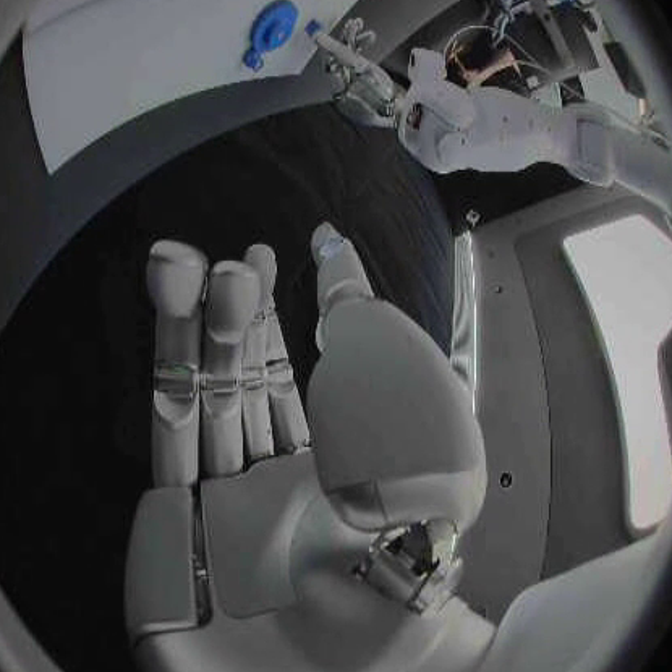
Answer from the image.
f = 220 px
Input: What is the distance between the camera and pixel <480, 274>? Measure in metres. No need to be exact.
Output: 2.59 metres
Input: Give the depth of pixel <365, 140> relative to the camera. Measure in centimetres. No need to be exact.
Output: 126 centimetres
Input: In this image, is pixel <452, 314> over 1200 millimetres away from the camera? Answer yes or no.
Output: yes
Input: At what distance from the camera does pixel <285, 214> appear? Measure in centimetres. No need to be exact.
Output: 75 centimetres
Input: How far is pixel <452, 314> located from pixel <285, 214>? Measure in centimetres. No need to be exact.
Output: 247 centimetres
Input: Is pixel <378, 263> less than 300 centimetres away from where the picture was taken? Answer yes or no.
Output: yes
